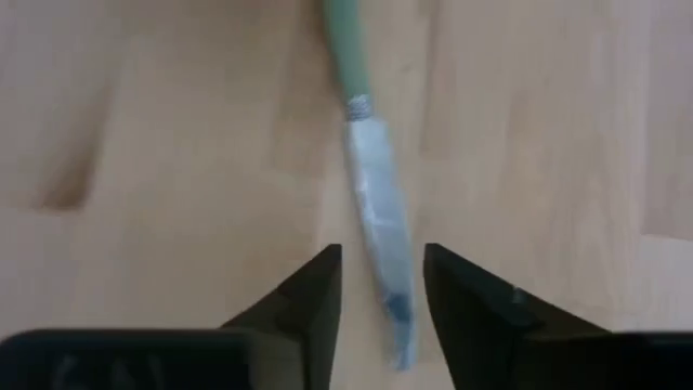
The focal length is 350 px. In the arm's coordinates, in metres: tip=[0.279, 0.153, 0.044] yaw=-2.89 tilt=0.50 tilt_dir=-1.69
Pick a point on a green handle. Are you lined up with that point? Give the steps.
Green handle: at (350, 43)
Going straight down, the gripper lands at: (350, 248)
Error right in the picture ≈ -0.001 m
Error up in the picture ≈ 0.096 m
Picture right, in the arm's axes = (cos(yaw), sin(yaw)) = (cos(-2.89), sin(-2.89)) = (-0.969, -0.249)
Picture up, in the arm's axes = (-sin(yaw), cos(yaw)) = (0.249, -0.969)
Move = error right × picture right + error up × picture up = -0.001 × (-0.969, -0.249) + 0.096 × (0.249, -0.969) = (0.025, -0.093) m
New position = tip + move = (0.279, 0.153) + (0.025, -0.093) = (0.304, 0.060) m
Length of the move = √(0.025² + (-0.093)²) = 0.096 m
Lined up (within 0.02 m)? 0.096 ≥ 0.02, so no
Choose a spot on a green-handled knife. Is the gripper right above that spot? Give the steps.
Green-handled knife: at (369, 147)
Going straight down, the gripper lands at: (350, 248)
Error right in the picture ≈ 0.009 m
Error up in the picture ≈ 0.046 m
Picture right, in the arm's axes = (cos(yaw), sin(yaw)) = (cos(-2.89), sin(-2.89)) = (-0.969, -0.249)
Picture up, in the arm's axes = (-sin(yaw), cos(yaw)) = (0.249, -0.969)
Move = error right × picture right + error up × picture up = 0.009 × (-0.969, -0.249) + 0.046 × (0.249, -0.969) = (0.003, -0.047) m
New position = tip + move = (0.279, 0.153) + (0.003, -0.047) = (0.282, 0.106) m
Length of the move = √(0.003² + (-0.047)²) = 0.047 m
Lined up (within 0.02 m)? 0.047 ≥ 0.02, so no
